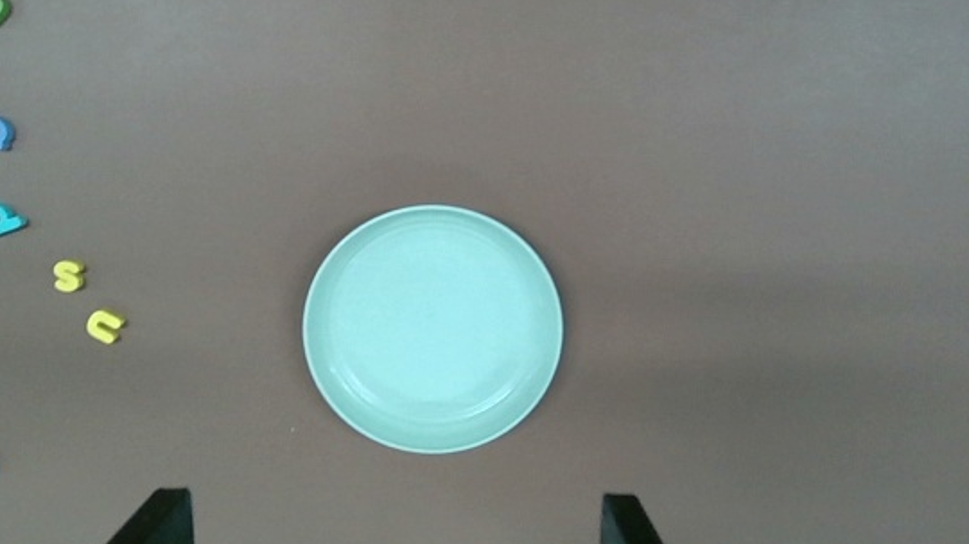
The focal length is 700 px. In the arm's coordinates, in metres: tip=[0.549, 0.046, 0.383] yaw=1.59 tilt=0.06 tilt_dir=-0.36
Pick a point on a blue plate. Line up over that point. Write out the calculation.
Blue plate: pixel (431, 329)
Going straight down, the gripper lands at: (441, 249)
Offset right in the picture ≈ -0.008 m
Offset up in the picture ≈ -0.064 m
Picture right, in the arm's axes = (cos(yaw), sin(yaw)) = (cos(1.59), sin(1.59)) = (-0.019, 1.000)
Picture up, in the arm's axes = (-sin(yaw), cos(yaw)) = (-1.000, -0.019)
Move = offset right * picture right + offset up * picture up = -0.008 * (-0.019, 1.000) + (-0.064) * (-1.000, -0.019) = (0.064, -0.007) m
Target = tip + move = (0.549, 0.046) + (0.064, -0.007) = (0.613, 0.039) m
Distance to move = sqrt(0.064^2 + (-0.007)^2) = 0.064 m
Lined up already (within 0.02 m)? 0.064 >= 0.02, so no
